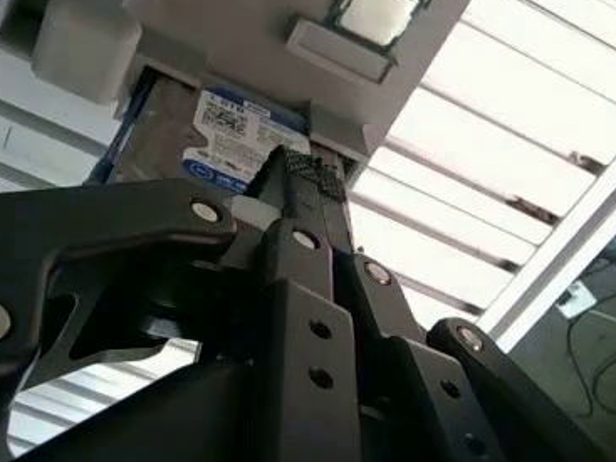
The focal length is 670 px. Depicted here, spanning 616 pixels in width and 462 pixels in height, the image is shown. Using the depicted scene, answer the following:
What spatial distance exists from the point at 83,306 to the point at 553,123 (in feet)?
1.128

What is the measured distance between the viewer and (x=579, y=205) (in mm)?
416

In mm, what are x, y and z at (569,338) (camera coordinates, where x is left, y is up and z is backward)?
(-593, -244, -1562)

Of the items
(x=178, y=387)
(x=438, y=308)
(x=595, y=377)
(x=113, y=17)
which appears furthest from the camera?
(x=595, y=377)

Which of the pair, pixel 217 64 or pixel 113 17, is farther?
pixel 217 64

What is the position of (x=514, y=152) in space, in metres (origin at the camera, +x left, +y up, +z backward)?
(-0.119, 0.046, -0.394)

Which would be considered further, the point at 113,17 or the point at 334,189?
the point at 113,17

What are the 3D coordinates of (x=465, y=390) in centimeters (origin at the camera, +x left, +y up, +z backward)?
(-2.3, -2.3, -9.8)

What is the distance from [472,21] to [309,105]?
9.4 cm

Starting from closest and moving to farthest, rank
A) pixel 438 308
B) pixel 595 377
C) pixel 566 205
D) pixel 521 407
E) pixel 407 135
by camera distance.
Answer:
pixel 521 407 → pixel 407 135 → pixel 566 205 → pixel 438 308 → pixel 595 377

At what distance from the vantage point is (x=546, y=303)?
0.454 meters

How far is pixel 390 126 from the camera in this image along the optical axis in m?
0.376

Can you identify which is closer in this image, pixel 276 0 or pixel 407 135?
pixel 276 0

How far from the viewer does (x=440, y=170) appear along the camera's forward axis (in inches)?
15.75

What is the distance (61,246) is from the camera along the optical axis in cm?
8.6

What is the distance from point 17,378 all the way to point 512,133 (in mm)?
359

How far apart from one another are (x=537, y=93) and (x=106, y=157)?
0.804 feet

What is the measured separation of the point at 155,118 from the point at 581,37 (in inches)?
9.04

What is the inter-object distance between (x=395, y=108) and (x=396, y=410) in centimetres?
29.1

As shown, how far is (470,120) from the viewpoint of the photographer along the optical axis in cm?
38.3

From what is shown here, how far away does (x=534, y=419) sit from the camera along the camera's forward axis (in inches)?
4.15

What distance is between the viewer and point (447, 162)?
1.301 ft

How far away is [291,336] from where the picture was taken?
8.9cm
